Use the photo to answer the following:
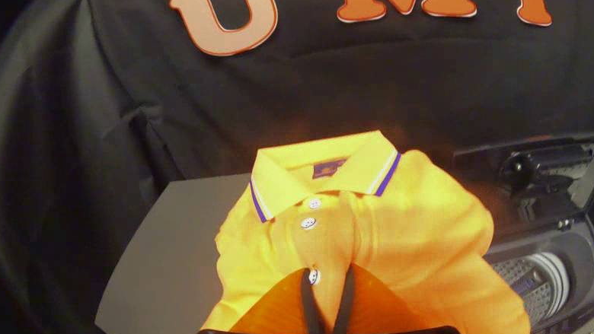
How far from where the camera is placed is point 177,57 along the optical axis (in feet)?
2.028

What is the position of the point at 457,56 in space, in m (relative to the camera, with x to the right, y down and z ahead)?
(0.410, -0.340, 0.479)

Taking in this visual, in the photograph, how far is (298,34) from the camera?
21.02 inches

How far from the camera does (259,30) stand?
539 mm

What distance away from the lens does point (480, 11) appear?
14.35 inches

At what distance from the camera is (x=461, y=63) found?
0.489 m

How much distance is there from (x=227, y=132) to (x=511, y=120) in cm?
94.5

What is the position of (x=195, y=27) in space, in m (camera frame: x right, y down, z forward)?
(-0.307, -0.451, 0.541)

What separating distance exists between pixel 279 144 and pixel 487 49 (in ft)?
2.358

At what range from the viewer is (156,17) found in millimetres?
516

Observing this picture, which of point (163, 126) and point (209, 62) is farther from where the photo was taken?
point (163, 126)

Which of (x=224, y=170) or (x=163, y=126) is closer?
(x=163, y=126)

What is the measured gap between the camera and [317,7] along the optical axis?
47.3cm

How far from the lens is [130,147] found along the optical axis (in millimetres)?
699

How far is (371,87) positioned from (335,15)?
0.244 metres

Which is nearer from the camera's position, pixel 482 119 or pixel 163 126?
pixel 482 119

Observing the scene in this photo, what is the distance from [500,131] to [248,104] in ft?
2.663
